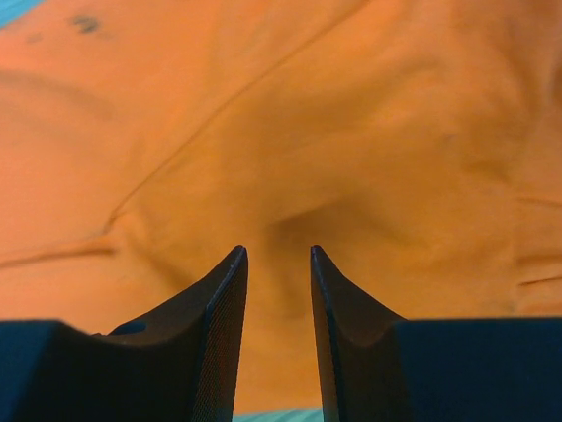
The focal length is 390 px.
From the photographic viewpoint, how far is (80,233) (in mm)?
202

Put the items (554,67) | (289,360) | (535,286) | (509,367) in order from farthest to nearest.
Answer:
(289,360), (535,286), (554,67), (509,367)

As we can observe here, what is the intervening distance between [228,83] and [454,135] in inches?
3.73

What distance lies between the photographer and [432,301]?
0.170 meters

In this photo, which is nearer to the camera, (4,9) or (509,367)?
(509,367)

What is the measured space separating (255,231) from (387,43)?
3.79 inches

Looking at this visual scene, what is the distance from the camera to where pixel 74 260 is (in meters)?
0.206

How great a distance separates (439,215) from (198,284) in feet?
0.340

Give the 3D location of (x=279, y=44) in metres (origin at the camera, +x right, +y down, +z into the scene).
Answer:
(-0.001, -0.068, 0.156)

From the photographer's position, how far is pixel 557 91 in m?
0.139

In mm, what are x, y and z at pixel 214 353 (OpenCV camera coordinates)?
(-15, 31, 85)

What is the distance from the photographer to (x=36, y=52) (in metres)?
0.180

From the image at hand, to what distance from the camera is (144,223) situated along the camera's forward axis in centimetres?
19.1

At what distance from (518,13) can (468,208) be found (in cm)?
7.4

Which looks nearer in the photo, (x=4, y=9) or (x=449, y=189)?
(x=449, y=189)

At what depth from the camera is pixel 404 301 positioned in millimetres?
172

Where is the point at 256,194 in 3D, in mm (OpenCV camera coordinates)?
(-11, -7, 175)

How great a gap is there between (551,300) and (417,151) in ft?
0.285

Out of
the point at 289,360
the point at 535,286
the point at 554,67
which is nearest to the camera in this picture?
the point at 554,67

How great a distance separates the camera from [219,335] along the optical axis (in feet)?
0.299

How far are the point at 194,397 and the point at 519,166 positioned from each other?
144 millimetres

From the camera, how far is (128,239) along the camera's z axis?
0.642 feet

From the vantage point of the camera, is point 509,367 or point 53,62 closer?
point 509,367
